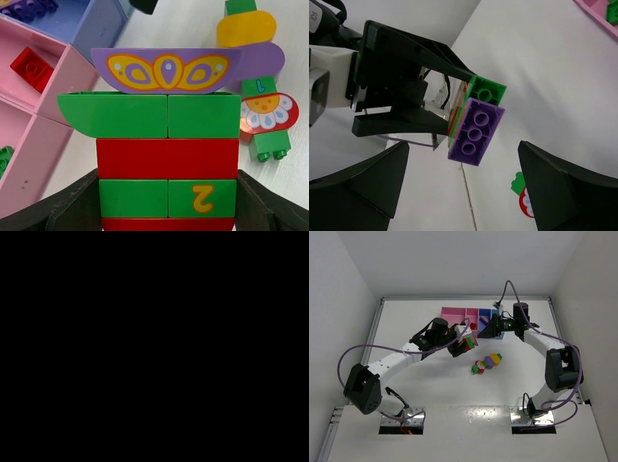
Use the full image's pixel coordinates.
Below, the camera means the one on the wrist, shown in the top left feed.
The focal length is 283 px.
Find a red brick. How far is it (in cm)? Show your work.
Pixel: (31, 68)
Edges: (24, 80), (42, 59)
Size in the image = sqrt((42 - 24)^2 + (80 - 59)^2) = 28 px
Actual size: about 3.2 cm
Distance from the camera = focal length * actual size / size in the image = 283 * 3.2 / 28 = 32.3 cm
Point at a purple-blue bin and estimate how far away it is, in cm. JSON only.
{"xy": [71, 10], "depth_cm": 35.2}
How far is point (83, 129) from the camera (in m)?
0.123
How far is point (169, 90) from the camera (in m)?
0.121
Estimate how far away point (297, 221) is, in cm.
7.8
